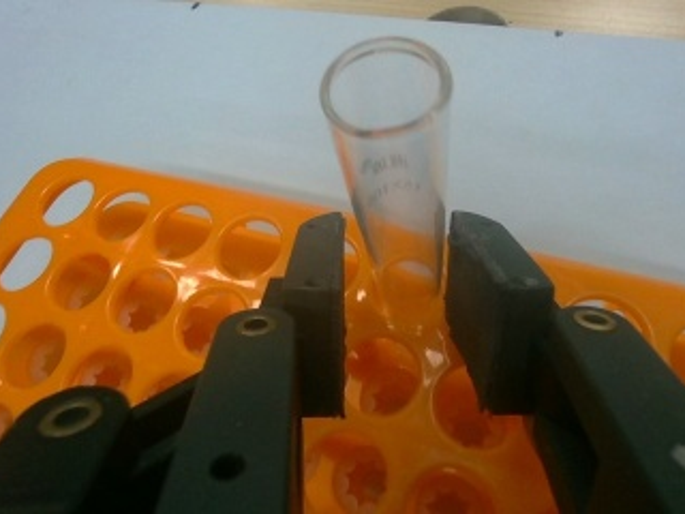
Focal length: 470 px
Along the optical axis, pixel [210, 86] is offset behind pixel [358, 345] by 13.2 centimetres.
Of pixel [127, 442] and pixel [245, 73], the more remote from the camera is pixel [245, 73].
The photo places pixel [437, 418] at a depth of 10.0 centimetres.
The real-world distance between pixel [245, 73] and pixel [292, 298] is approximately 19.7 centimetres.
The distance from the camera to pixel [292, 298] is 7.4 centimetres.
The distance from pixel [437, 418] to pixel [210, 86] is 20.4 centimetres.
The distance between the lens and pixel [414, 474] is 9.5 centimetres.
